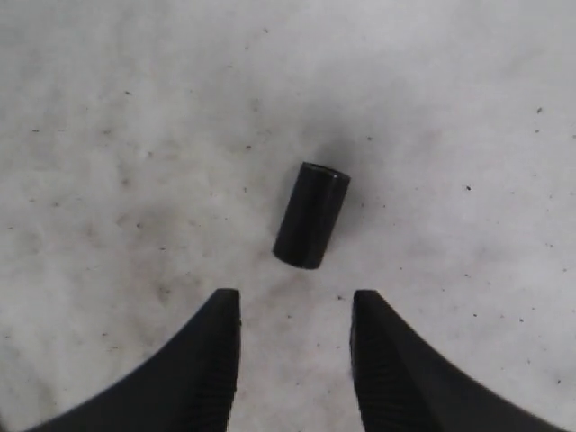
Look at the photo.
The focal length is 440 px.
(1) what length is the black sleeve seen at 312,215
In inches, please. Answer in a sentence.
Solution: Taking its longest dimension, the black sleeve seen at 312,215 measures about 1.3 inches.
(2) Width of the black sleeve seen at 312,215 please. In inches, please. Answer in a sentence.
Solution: The black sleeve seen at 312,215 has a width of 0.7 inches.
